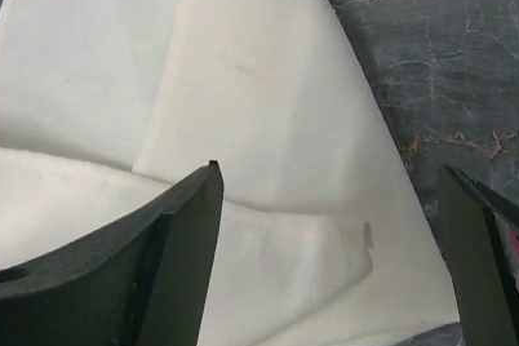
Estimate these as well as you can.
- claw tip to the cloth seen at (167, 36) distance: 15 cm.
